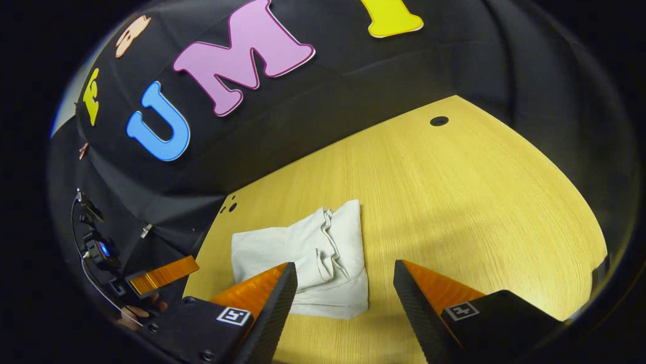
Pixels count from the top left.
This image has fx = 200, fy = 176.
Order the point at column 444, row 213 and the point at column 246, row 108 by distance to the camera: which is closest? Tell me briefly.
That would be the point at column 444, row 213.
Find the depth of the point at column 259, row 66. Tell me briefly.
Around 0.475 m.
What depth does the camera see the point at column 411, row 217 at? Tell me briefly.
Looks like 0.331 m.
